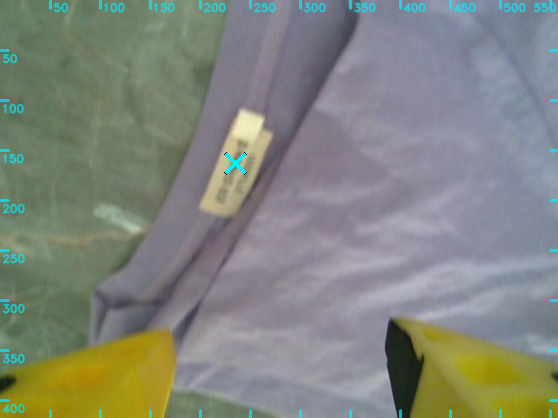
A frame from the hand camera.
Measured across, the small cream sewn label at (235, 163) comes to 1.7 centimetres.
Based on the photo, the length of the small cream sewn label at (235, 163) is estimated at 4.5 centimetres.
